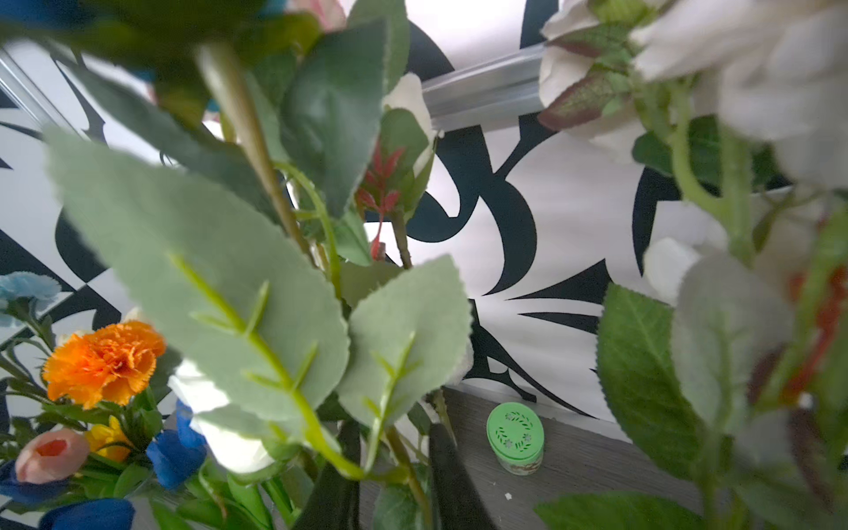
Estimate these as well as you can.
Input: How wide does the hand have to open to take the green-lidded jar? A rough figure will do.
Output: around 7 centimeters
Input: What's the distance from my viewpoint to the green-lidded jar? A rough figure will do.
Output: around 38 centimeters
